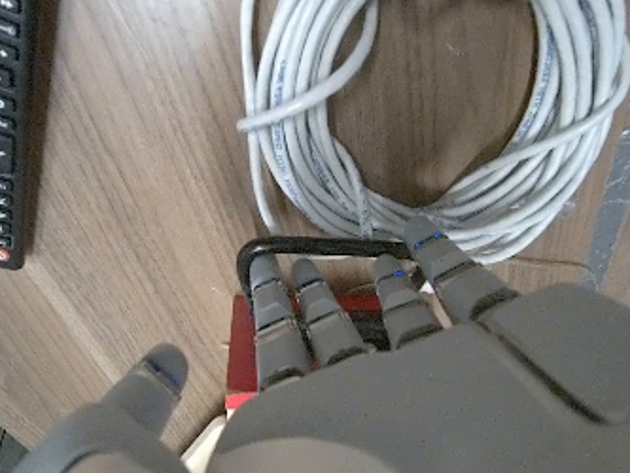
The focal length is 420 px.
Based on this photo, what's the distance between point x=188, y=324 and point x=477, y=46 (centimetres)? about 23.3 cm
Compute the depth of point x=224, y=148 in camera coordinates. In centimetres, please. about 22.3 cm
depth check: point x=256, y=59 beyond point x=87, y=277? no
